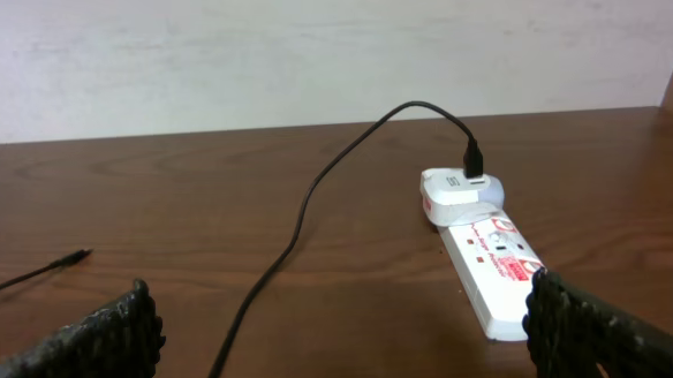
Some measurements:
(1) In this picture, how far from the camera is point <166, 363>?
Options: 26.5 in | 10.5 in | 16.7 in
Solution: 10.5 in
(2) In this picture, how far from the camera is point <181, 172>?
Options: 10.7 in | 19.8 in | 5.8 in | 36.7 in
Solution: 19.8 in
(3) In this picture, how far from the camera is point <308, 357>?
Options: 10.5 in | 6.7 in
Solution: 10.5 in
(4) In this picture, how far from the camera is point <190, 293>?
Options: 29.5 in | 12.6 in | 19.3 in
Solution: 12.6 in
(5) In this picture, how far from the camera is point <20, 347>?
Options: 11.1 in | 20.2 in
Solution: 11.1 in
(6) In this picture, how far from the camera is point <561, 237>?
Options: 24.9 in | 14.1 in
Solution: 14.1 in
